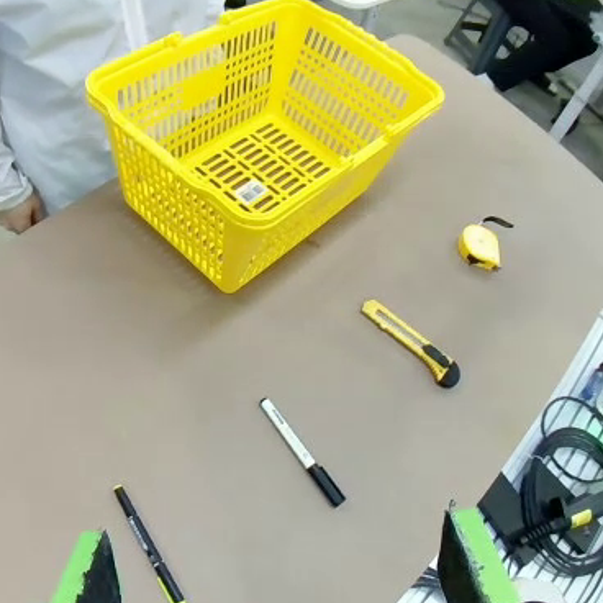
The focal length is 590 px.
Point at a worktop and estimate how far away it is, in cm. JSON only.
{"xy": [41, 379], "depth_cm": 60.6}
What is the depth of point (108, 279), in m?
0.669
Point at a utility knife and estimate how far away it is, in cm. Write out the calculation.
Location: (412, 344)
Edges: (368, 299), (456, 383)
Span in pixels = sqrt((456 - 368)^2 + (383 - 299)^2) = 122 px
Real span: about 14.8 cm
Depth = focal length * real span / span in pixels = 590 * 14.8 / 122 = 71.6 cm
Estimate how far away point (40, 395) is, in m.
0.599
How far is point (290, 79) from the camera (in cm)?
77.2
